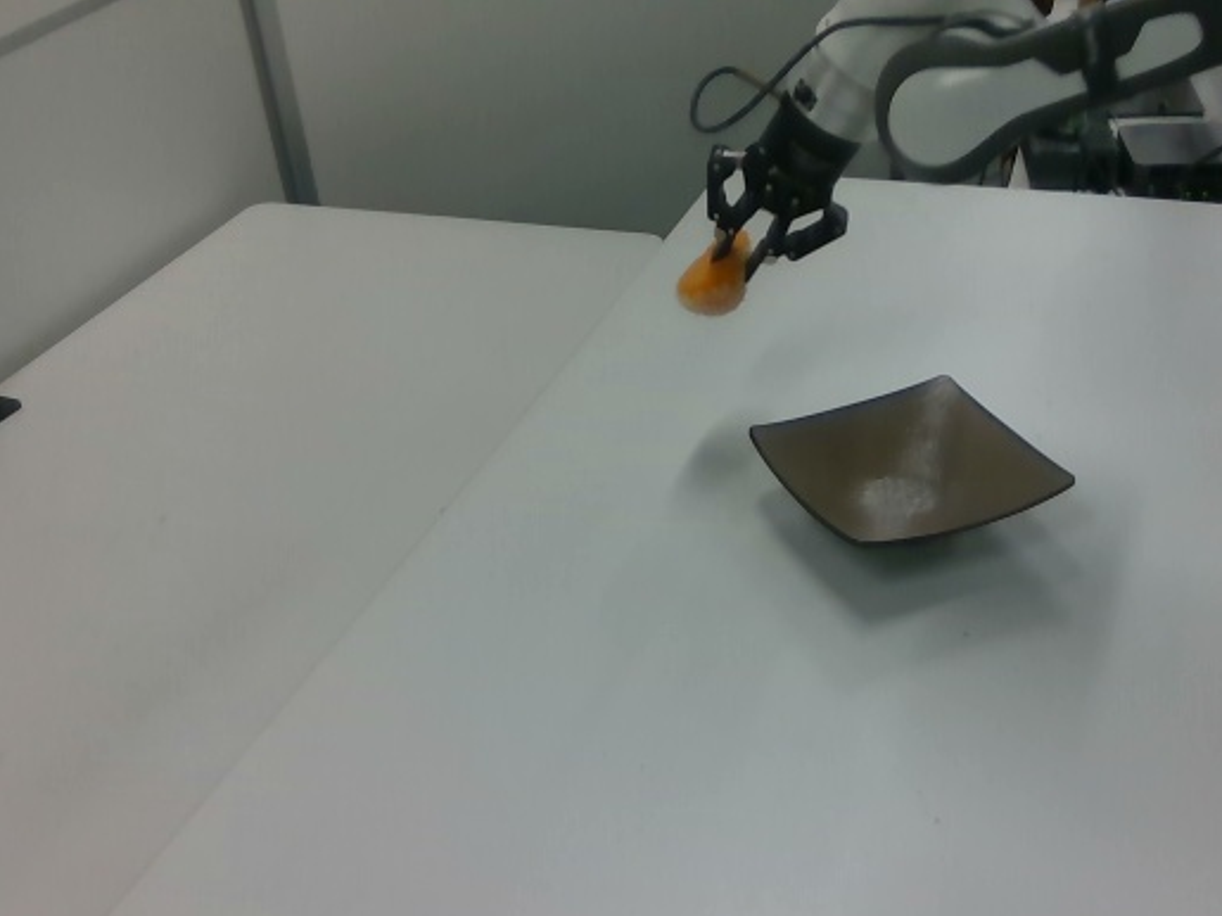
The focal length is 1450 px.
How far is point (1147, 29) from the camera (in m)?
0.931
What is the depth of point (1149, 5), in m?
0.927
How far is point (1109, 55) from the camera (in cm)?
94.6
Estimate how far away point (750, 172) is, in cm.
122.1
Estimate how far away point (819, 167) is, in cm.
117.8
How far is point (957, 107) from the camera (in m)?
0.994
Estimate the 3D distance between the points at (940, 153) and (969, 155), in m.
0.020
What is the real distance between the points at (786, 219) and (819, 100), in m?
0.130
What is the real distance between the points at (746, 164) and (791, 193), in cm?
4.6
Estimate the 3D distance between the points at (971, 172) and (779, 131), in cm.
20.7
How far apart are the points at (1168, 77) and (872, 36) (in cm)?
23.5
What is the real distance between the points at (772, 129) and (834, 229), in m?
0.108
